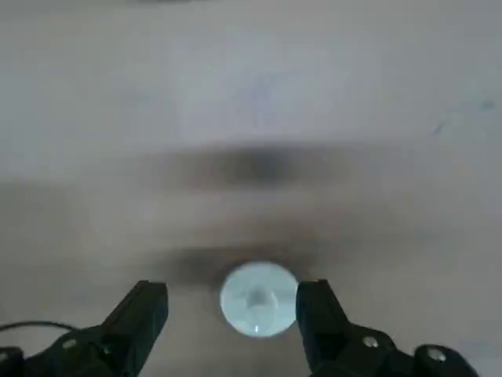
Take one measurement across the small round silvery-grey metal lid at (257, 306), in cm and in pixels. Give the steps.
True size ~ 5.7 cm
Opposite edges: (255, 336), (261, 262)
Size in the image = sqrt((261 - 255)**2 + (336 - 262)**2) = 74 px
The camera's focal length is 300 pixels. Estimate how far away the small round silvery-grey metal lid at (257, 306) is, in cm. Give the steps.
Distance from the camera = focal length * true size / size in the image = 300 * 5.7 / 74 = 23.1 cm
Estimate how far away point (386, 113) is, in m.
0.206
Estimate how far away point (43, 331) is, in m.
0.243
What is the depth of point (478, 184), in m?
0.215
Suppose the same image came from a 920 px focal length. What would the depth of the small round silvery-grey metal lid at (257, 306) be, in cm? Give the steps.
Distance from the camera = focal length * true size / size in the image = 920 * 5.7 / 74 = 70.9 cm
